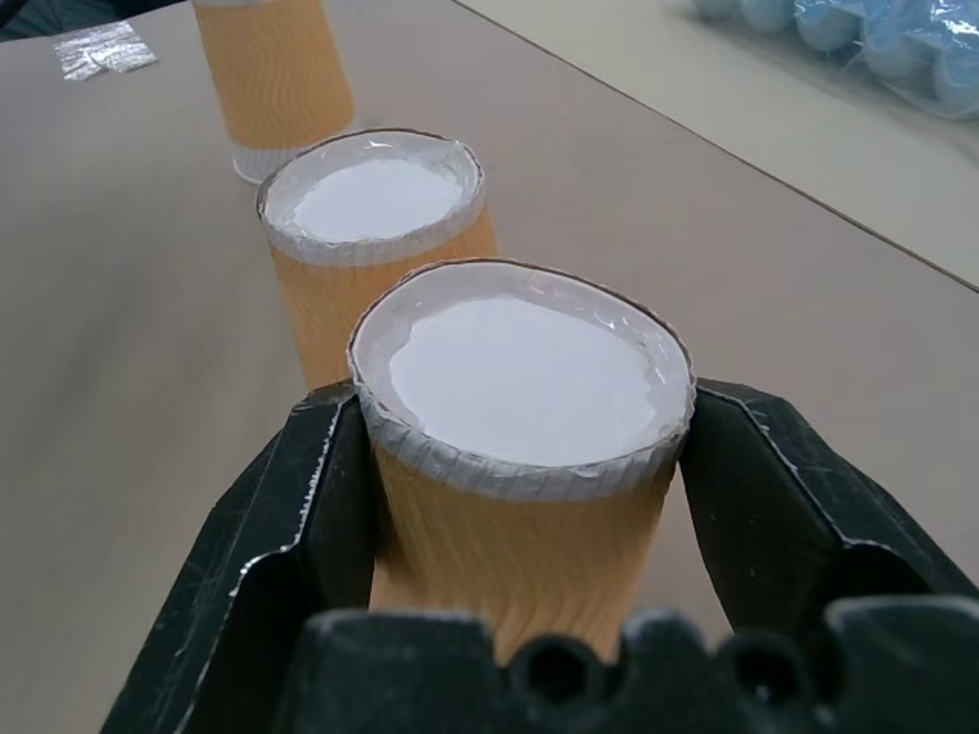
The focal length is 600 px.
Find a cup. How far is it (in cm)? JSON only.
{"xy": [525, 396], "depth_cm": 8.9}
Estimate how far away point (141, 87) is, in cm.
42.3
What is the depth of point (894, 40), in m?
0.323
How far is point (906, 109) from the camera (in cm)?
35.6
